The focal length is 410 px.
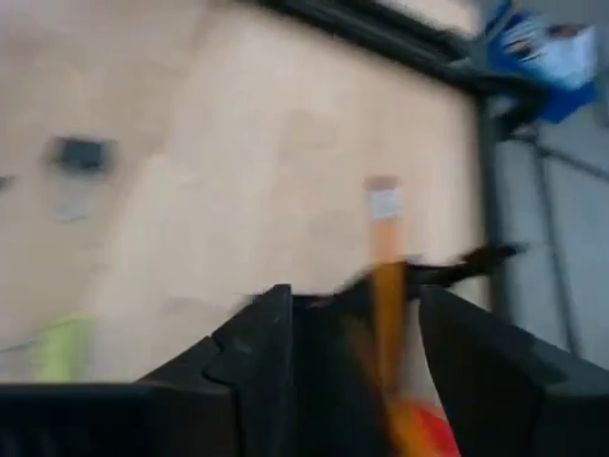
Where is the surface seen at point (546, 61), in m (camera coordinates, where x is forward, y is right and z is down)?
(1.881, 1.131, -0.781)

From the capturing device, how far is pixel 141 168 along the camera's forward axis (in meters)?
0.30

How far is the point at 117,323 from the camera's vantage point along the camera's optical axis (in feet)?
0.82

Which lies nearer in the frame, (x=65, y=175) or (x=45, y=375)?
(x=45, y=375)

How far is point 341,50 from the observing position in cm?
43.2

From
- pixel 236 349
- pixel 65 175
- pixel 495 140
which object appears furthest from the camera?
pixel 495 140

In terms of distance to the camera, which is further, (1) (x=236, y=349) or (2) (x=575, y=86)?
(2) (x=575, y=86)

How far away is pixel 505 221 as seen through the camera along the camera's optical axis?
376 mm

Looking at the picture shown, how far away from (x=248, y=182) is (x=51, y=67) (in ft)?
0.55

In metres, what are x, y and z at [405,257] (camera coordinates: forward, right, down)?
(0.345, 0.085, 0.024)

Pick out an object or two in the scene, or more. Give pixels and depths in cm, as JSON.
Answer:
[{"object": "orange pencil", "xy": [388, 286], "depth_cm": 21.9}]

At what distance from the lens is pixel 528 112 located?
0.47 m

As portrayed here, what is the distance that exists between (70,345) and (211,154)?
167mm

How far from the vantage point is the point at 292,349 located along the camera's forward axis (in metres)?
0.27

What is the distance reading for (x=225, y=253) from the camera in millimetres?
292

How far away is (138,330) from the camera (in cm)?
25.2

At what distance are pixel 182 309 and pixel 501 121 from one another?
0.39 meters

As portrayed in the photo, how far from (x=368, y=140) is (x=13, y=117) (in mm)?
280
